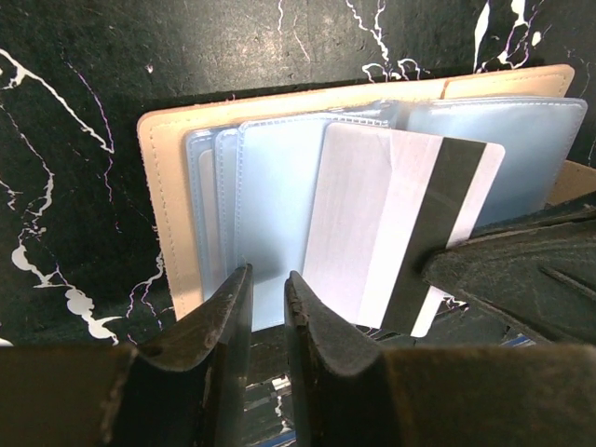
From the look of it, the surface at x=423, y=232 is 0.143 meters from the camera.
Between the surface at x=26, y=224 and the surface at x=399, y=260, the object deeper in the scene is the surface at x=399, y=260.
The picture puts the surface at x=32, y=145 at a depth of 0.106 meters.
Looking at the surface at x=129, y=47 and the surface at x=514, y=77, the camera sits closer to the surface at x=129, y=47.
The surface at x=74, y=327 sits 0.145 meters from the camera.
